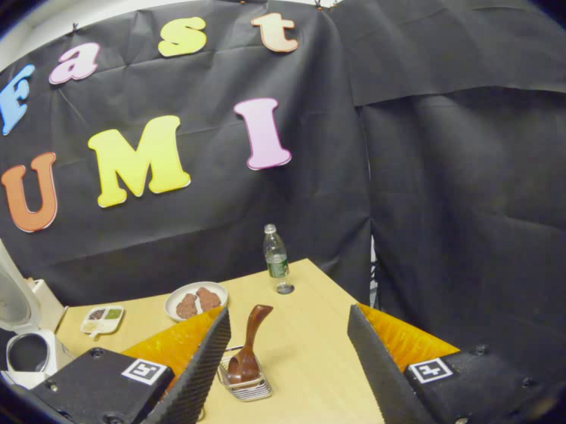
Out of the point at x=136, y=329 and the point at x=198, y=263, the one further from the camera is the point at x=198, y=263.
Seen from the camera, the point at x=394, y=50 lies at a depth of 27.4 inches.
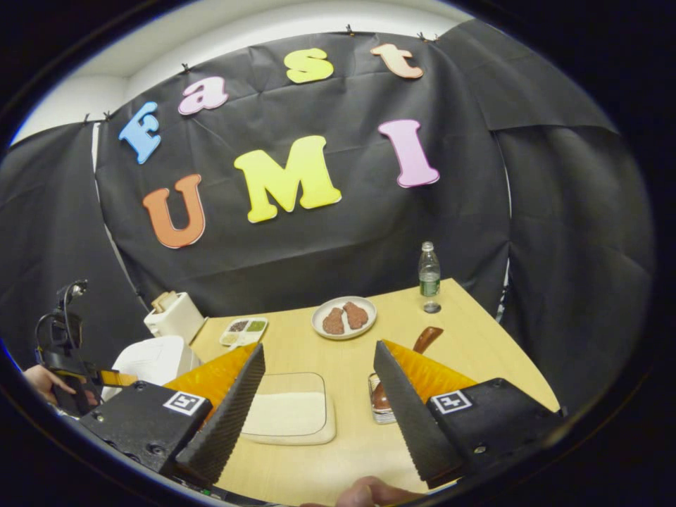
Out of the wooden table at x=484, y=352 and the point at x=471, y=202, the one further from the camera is the point at x=471, y=202.
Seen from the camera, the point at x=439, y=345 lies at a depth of 18.6 inches.
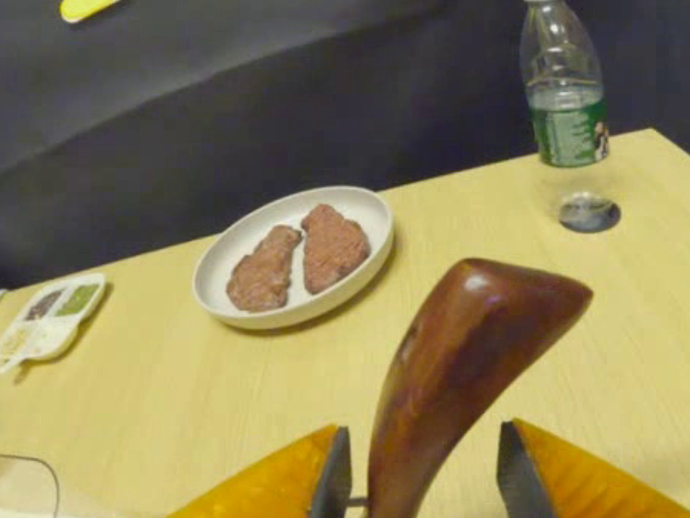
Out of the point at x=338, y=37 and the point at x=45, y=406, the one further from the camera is the point at x=338, y=37.
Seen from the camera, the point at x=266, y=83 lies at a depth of 22.9 inches.
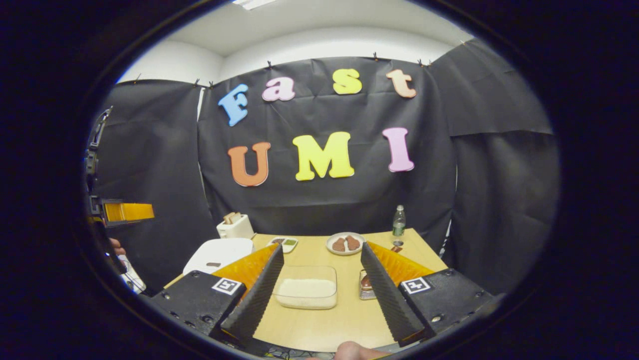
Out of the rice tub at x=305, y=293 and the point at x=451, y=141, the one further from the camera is the point at x=451, y=141.
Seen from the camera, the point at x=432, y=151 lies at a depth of 34.7 inches.
